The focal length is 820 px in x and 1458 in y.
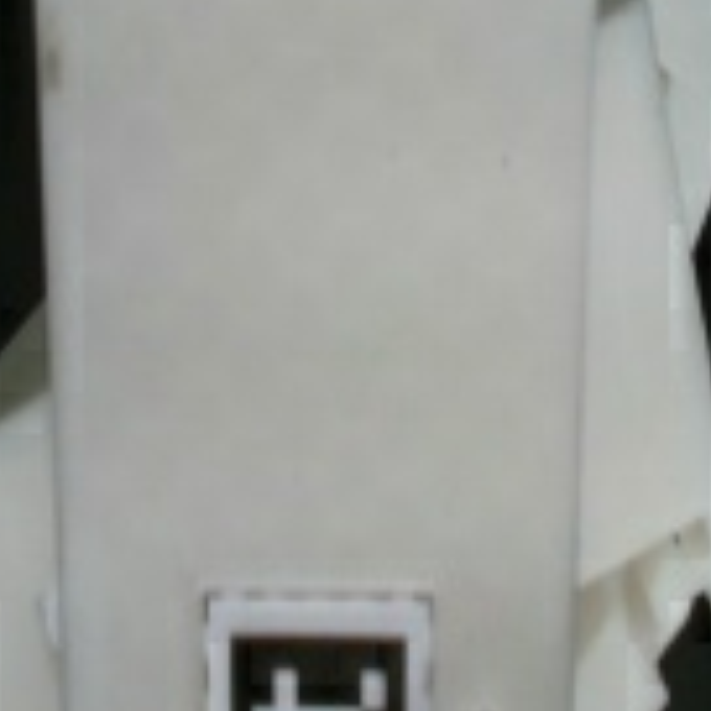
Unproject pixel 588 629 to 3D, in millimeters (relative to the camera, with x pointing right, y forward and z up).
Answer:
(37, 133, -24)

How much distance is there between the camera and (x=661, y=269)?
12.3cm

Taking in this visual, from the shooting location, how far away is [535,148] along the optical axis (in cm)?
8.7

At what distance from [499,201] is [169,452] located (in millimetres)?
39

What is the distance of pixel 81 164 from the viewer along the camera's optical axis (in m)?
0.09

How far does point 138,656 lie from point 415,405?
0.04 meters

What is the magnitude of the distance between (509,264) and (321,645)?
0.03 m

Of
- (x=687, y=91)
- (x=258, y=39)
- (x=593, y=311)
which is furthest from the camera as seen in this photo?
(x=687, y=91)

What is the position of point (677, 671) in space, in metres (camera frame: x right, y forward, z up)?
(0.105, 0.278, -0.058)

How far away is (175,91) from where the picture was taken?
0.281ft

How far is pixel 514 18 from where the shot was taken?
8.5cm

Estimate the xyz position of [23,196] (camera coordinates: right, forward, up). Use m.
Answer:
(-0.103, 0.255, 0.028)

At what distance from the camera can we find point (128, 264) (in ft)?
0.29

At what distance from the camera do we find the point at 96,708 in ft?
0.32

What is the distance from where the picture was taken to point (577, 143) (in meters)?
0.09

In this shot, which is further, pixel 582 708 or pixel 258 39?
pixel 582 708

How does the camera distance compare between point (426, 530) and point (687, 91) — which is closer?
point (426, 530)

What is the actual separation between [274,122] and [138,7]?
16 mm

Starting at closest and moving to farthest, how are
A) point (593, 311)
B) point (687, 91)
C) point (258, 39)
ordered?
point (258, 39), point (593, 311), point (687, 91)

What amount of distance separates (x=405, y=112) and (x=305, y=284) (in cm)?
1.5

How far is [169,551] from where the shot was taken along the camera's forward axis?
0.09m

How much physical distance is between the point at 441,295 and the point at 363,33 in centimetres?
1.8

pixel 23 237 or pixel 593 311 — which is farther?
pixel 23 237
